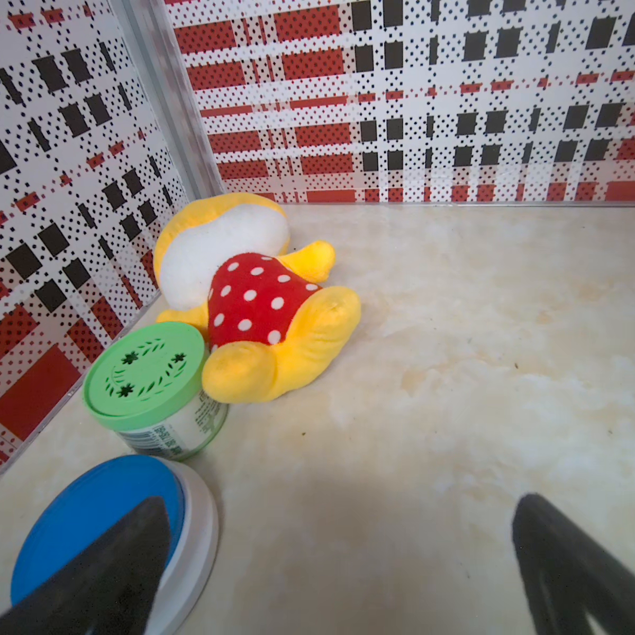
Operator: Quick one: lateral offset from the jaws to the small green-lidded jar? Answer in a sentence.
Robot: Measured left/right from the fingertips, the small green-lidded jar sits 0.106 m to the left.
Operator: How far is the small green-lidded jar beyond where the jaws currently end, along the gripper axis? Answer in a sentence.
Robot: Along where the gripper points, the separation between its tips and the small green-lidded jar is 0.092 m.
